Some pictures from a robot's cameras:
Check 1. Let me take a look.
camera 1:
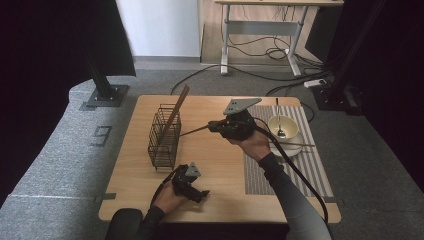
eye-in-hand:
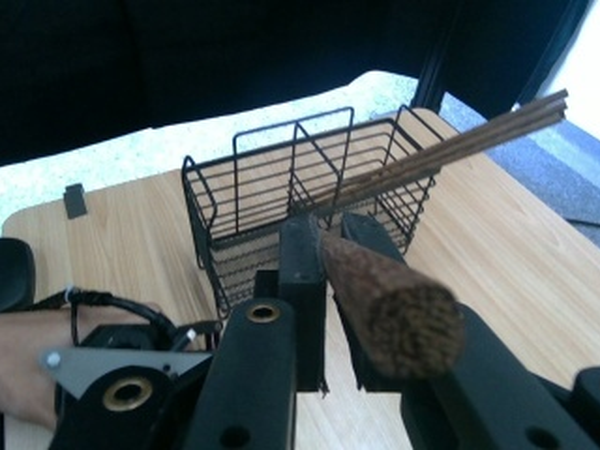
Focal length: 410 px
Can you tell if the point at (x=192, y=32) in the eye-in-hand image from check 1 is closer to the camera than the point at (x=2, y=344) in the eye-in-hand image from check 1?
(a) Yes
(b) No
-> (b) No
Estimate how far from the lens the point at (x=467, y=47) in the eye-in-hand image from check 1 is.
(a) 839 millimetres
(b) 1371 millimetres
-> (b) 1371 millimetres
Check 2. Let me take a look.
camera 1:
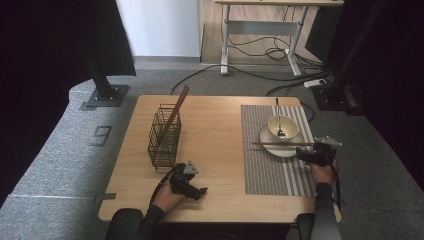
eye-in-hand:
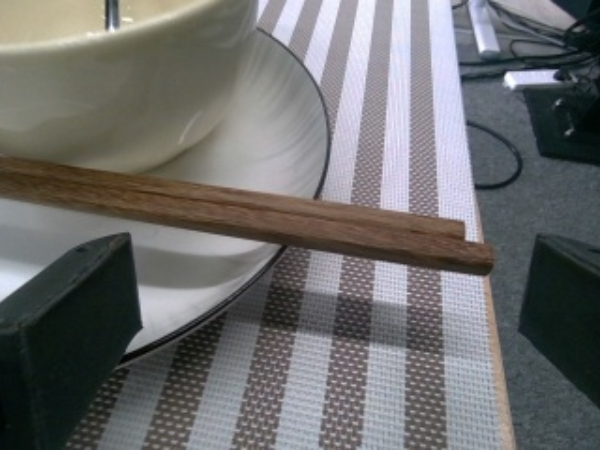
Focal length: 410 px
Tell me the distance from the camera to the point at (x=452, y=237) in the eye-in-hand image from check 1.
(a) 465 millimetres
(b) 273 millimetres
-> (a) 465 millimetres
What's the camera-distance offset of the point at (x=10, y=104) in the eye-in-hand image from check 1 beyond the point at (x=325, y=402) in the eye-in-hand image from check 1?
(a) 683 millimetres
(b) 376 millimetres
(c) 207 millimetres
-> (a) 683 millimetres
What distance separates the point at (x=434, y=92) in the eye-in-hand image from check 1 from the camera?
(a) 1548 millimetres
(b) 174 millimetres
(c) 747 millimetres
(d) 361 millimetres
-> (a) 1548 millimetres
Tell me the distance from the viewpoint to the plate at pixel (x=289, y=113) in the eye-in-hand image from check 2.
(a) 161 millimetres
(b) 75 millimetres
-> (a) 161 millimetres
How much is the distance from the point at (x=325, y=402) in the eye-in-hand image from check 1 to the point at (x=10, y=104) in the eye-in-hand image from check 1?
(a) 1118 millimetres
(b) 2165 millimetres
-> (a) 1118 millimetres
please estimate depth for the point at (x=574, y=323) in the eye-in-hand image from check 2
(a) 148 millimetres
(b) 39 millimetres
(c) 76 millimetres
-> (c) 76 millimetres
